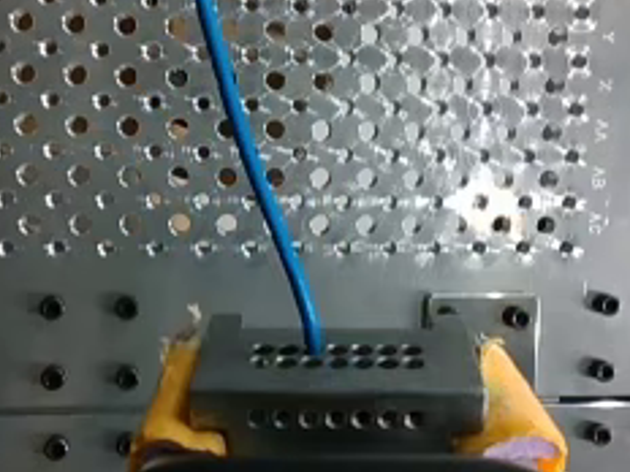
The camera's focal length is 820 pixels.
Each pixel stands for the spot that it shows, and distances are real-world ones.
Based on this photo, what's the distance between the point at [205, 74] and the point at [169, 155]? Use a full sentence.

The 3D distance between the point at [205, 74] and the point at [169, 155] comes to 3.6 cm.

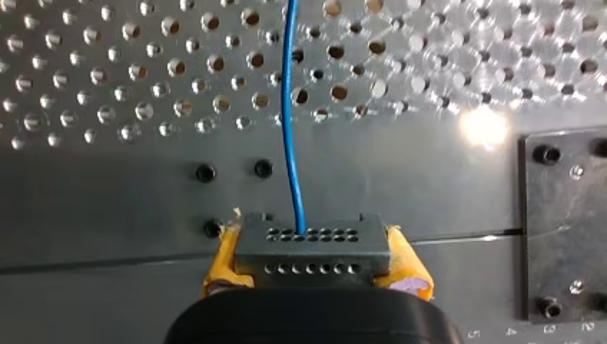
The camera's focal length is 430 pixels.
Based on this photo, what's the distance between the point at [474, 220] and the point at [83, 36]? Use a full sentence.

The 3D distance between the point at [474, 220] and the point at [83, 36] comes to 21.9 cm.

